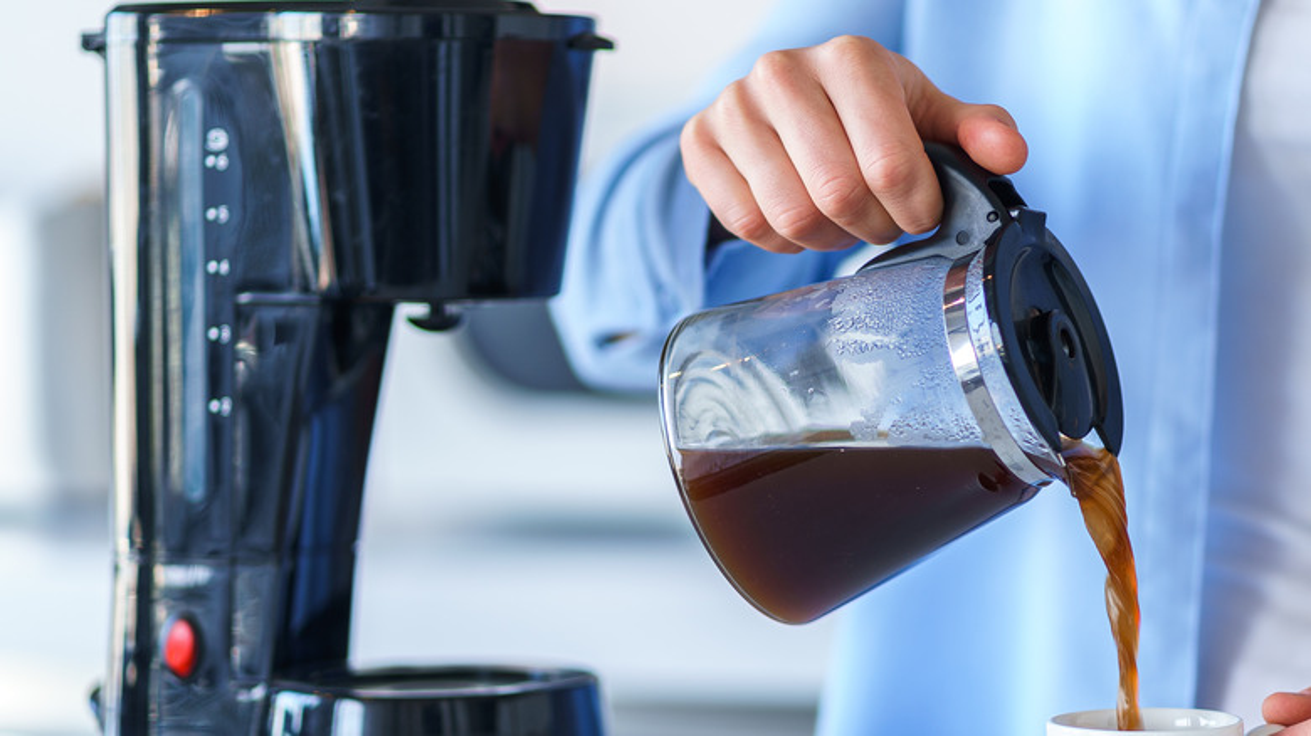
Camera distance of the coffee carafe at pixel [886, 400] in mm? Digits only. 650
